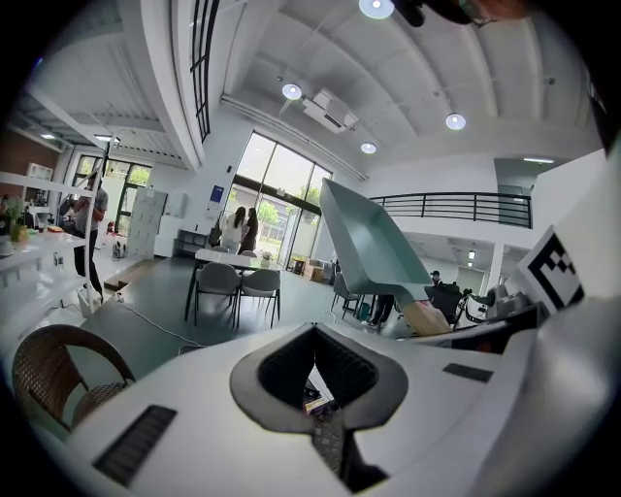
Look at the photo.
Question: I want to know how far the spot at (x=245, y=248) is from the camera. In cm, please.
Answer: 307.1 centimetres

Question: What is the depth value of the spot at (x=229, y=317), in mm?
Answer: 1658 millimetres

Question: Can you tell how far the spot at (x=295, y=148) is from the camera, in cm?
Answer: 474.7 centimetres

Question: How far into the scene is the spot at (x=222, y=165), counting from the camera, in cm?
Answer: 361.4 centimetres

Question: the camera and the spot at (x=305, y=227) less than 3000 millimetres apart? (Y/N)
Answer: N

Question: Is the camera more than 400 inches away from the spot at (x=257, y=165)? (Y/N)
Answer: N

